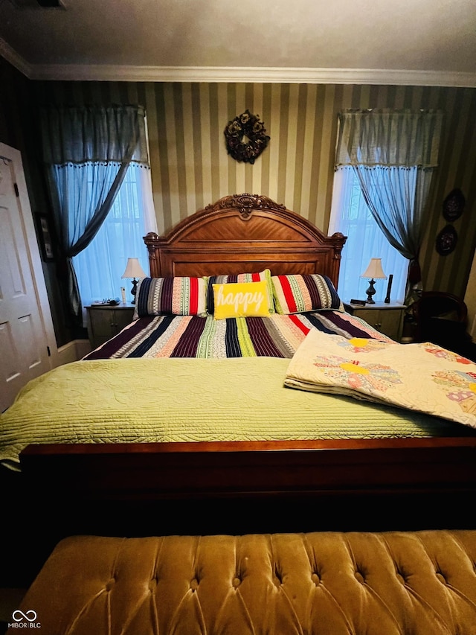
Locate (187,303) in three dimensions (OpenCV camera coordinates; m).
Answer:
(-0.42, -0.12, 2.23)

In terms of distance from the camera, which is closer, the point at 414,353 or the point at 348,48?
the point at 414,353

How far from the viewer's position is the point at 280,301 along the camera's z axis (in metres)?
2.32

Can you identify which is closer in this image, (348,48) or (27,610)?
(27,610)

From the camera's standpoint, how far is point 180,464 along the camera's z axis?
83 centimetres

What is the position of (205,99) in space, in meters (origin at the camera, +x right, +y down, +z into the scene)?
(-0.30, -2.00, 2.46)

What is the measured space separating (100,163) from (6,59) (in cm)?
91

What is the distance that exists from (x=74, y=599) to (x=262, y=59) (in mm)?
3328

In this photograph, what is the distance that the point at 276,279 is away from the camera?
246 cm

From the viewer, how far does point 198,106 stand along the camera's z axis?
2475 millimetres

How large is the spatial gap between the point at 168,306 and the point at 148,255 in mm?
811

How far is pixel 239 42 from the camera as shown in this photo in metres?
2.03

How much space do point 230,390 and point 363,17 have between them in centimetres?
255

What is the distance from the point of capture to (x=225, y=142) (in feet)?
8.39

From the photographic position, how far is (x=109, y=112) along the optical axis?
7.84ft

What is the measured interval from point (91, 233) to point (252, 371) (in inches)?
92.6

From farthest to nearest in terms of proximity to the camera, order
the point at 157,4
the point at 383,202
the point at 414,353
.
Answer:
the point at 383,202 > the point at 157,4 > the point at 414,353

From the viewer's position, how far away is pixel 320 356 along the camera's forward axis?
3.86 ft

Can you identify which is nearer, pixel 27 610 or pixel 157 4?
pixel 27 610

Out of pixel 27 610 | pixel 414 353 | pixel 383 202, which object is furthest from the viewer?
pixel 383 202

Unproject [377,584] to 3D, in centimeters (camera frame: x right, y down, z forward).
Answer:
(38, 72, 72)

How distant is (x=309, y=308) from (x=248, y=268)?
0.78 m

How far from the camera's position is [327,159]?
8.64 ft
